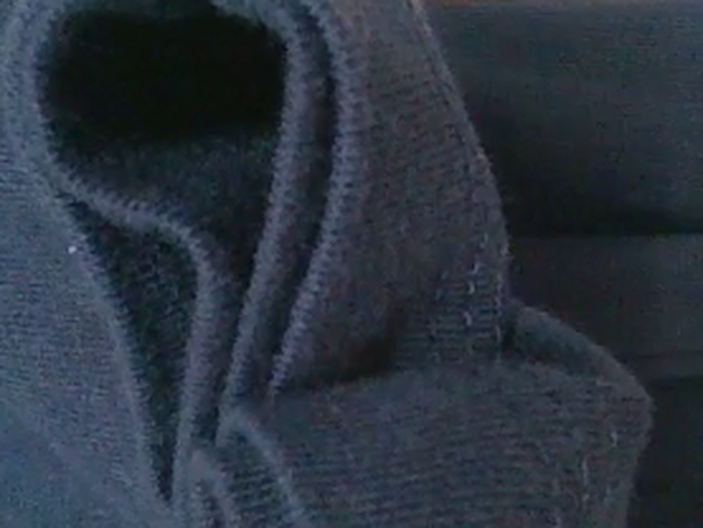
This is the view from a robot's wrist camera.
the surface at x=280, y=521 depth estimate:
6.1 cm.
Euclidean the surface at x=409, y=496–the surface at x=59, y=133:
3.1 cm.
which farther the surface at x=87, y=171 or the surface at x=577, y=204:
The surface at x=577, y=204.
